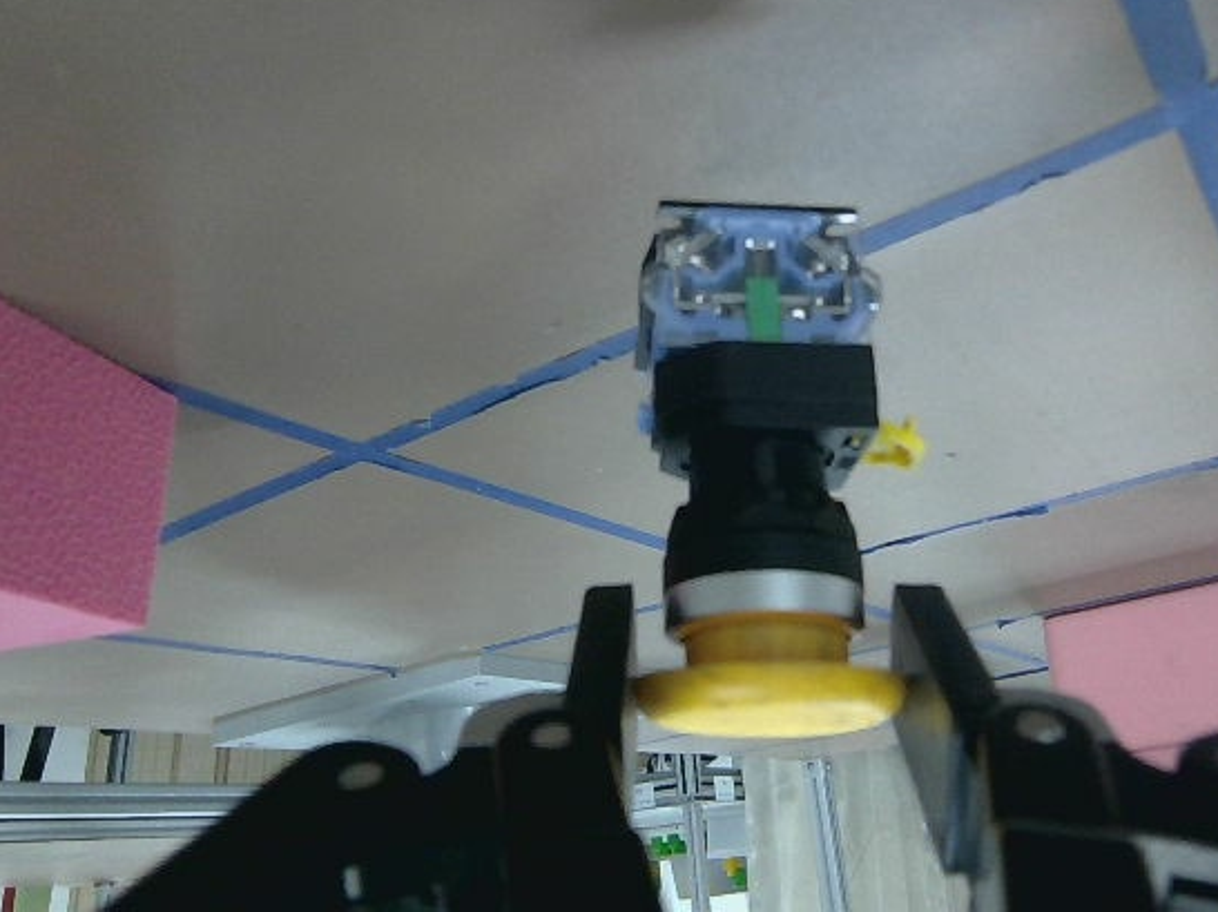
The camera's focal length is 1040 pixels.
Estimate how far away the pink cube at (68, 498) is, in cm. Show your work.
Real size: about 6.8 cm
Endpoints: (68, 340), (68, 638)
Apparent size = 638 - 340 = 298 px
Depth = focal length * real size / apparent size = 1040 * 6.8 / 298 = 23.7 cm
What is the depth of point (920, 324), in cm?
27.4
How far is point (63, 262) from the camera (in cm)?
21.1
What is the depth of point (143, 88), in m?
0.170
